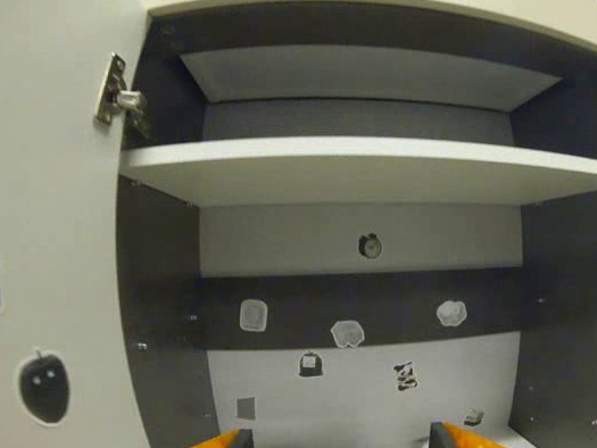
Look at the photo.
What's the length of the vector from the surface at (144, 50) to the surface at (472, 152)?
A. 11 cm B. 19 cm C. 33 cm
C.
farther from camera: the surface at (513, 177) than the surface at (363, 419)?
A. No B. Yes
A.
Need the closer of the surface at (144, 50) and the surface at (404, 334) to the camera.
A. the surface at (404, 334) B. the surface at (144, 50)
B.
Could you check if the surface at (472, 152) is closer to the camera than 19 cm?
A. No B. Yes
A.
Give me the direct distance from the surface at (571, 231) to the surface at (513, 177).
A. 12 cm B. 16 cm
B.
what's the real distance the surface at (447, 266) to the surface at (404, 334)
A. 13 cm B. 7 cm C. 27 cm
A.
